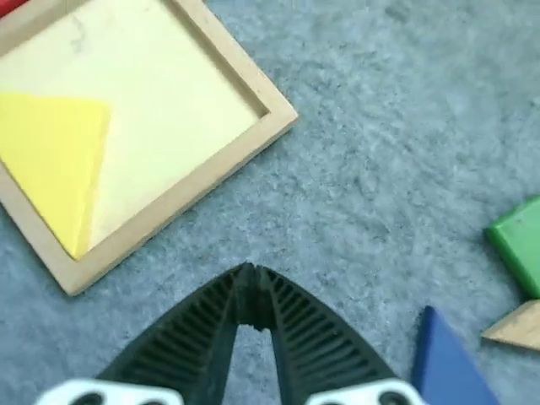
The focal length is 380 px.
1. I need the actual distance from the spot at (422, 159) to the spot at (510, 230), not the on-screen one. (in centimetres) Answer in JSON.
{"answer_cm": 4.8}
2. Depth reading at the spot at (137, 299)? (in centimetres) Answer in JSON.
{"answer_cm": 16.2}
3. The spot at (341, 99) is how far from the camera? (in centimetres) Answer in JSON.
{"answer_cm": 18.1}
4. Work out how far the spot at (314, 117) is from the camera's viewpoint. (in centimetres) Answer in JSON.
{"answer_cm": 17.9}
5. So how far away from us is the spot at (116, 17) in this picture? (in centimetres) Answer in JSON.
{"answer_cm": 18.2}
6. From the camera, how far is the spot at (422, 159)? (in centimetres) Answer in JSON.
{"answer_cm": 17.8}
